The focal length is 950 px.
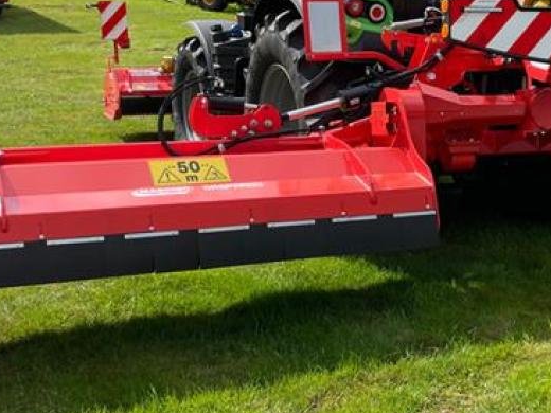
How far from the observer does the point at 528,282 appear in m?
5.06

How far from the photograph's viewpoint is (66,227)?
3985 millimetres

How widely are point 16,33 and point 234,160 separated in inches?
489

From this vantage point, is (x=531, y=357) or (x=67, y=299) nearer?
(x=531, y=357)

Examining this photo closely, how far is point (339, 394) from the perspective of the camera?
3847mm

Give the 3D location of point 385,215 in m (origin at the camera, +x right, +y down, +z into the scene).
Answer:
(0.50, 0.04, 4.29)

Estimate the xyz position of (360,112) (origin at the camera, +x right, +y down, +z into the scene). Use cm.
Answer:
(48, -53, 530)

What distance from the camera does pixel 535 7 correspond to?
440 cm

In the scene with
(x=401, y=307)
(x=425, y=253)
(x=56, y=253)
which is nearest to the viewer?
(x=56, y=253)

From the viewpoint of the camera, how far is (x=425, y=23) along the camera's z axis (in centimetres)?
521

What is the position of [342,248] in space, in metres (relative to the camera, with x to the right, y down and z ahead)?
(0.30, 0.19, 4.24)

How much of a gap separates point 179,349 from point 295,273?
43.0 inches

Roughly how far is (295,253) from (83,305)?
129 centimetres

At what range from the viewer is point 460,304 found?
4.73 m

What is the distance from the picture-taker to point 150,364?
4173 mm

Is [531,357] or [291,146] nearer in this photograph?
[531,357]

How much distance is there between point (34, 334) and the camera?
15.0ft

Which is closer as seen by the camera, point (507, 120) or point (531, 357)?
point (531, 357)

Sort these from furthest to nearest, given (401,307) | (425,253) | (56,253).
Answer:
(425,253) > (401,307) > (56,253)

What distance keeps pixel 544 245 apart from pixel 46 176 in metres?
2.99

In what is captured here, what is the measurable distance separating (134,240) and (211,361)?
2.06 feet

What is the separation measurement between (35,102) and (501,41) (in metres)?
6.99

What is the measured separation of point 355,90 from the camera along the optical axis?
512 centimetres
